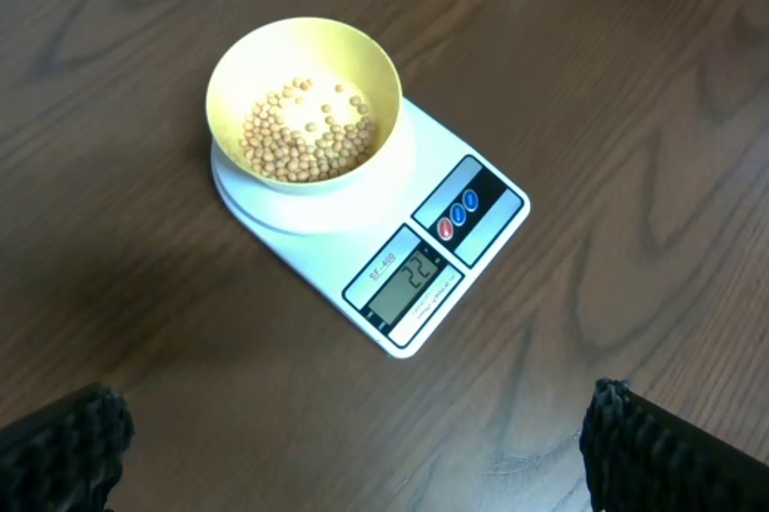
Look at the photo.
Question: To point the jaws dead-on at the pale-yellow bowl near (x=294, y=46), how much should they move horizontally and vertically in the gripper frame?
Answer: Needs 4.4 cm to the left and 5.0 cm up to point at the pale-yellow bowl near (x=294, y=46).

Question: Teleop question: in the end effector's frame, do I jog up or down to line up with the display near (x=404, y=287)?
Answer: For pointing at the display near (x=404, y=287), the required vertical shift in the tool frame is down.

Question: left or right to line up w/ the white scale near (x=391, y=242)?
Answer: Right.

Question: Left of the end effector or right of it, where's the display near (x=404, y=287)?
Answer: The answer is right.

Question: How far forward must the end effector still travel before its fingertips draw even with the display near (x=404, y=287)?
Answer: It's 20.7 cm.

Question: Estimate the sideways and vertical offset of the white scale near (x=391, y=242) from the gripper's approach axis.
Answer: The sideways and vertical offset from the gripper's axis to the white scale near (x=391, y=242) is 2.2 cm to the right and 7.1 cm down.

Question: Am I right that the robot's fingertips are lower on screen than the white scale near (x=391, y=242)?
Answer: Yes.

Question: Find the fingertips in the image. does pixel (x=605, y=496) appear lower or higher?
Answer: Pixel (x=605, y=496) is lower in the image.

